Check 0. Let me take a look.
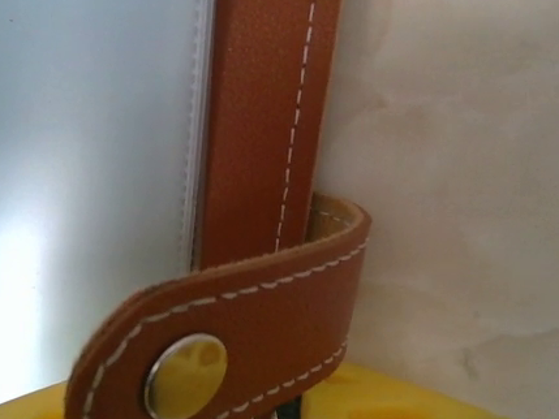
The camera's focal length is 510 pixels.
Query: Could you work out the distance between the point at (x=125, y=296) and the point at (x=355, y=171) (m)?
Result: 0.042 m
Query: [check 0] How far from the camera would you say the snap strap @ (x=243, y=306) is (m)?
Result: 0.059 m
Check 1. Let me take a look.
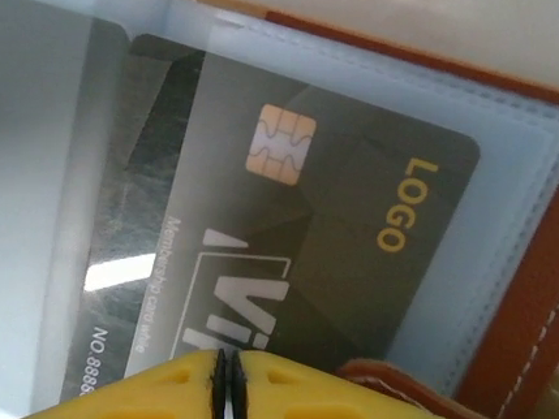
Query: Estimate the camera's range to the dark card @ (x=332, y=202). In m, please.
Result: 0.079 m
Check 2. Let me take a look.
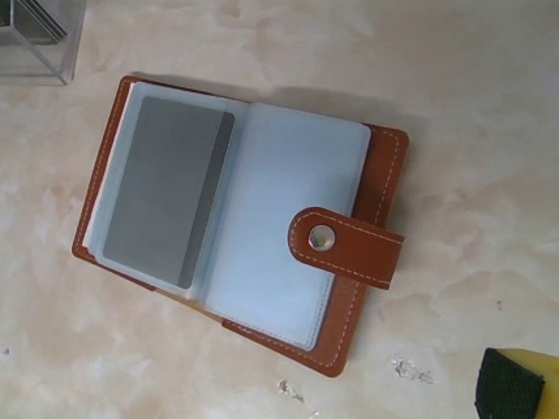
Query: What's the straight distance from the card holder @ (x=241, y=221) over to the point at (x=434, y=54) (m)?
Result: 0.109 m
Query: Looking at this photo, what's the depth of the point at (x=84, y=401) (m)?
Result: 0.271 m
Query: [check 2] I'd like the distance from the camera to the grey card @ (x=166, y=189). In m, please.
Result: 0.246 m
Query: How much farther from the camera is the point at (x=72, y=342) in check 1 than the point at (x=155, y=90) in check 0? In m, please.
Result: 0.026 m
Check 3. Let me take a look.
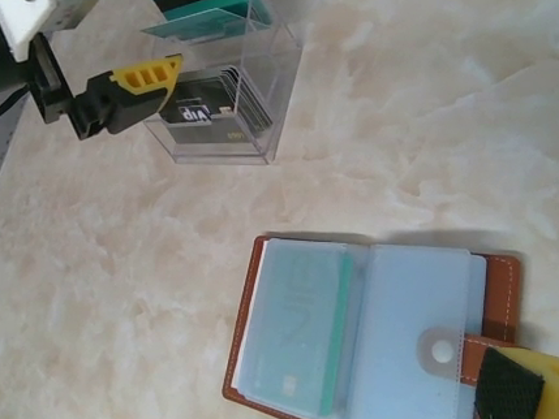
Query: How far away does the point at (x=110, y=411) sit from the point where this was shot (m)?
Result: 0.380 m
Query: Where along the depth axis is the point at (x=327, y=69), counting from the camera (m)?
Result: 0.360 m
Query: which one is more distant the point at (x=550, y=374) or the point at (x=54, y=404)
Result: The point at (x=54, y=404)
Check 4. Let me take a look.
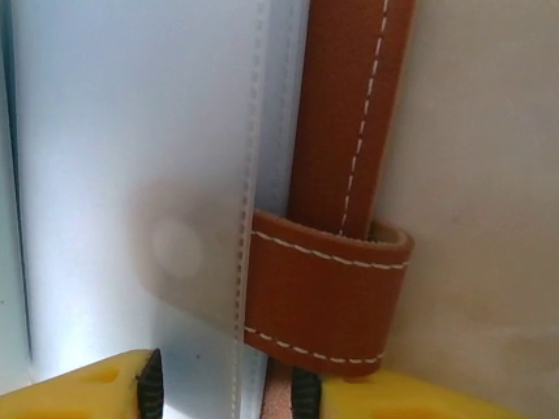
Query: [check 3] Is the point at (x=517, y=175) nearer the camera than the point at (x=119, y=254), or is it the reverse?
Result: The point at (x=517, y=175)
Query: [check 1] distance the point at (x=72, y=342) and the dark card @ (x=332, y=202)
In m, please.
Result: 0.056 m
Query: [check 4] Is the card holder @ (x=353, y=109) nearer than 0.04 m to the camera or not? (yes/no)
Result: No
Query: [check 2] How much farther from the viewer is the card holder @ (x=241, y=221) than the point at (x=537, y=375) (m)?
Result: 0.146 m
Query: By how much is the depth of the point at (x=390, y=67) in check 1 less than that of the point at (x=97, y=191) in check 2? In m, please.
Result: 0.193 m
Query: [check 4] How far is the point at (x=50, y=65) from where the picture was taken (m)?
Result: 0.079 m
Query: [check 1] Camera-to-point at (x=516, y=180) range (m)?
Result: 0.075 m
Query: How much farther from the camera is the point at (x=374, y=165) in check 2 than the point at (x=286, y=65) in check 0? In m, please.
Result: 0.137 m
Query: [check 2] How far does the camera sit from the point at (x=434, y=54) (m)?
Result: 0.218 m
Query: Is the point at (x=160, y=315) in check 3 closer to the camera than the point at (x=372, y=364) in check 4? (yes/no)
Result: No
